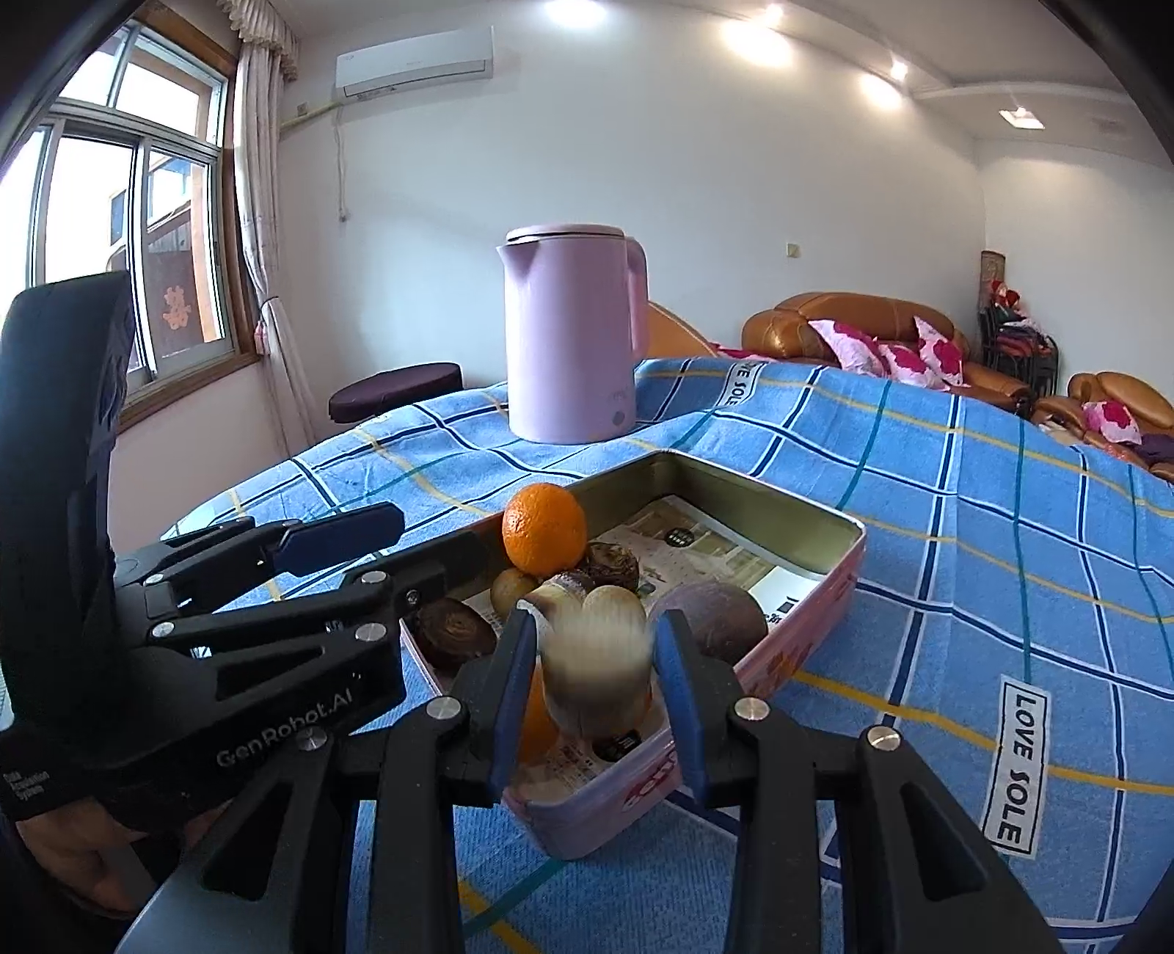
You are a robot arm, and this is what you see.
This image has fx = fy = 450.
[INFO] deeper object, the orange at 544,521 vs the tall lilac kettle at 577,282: the tall lilac kettle
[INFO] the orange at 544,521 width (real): 4.2 cm
